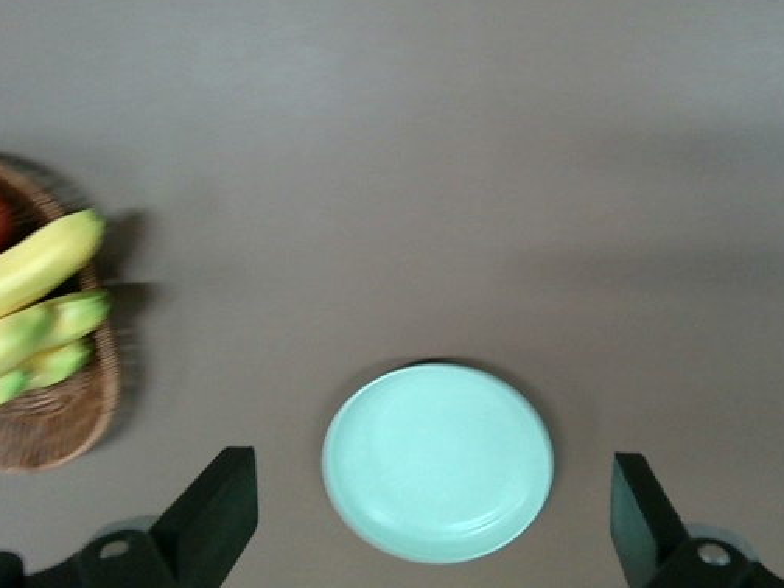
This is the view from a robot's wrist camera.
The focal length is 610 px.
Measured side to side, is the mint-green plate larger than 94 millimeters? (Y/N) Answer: Y
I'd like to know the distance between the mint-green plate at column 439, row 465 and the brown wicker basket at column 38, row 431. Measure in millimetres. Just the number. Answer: 364
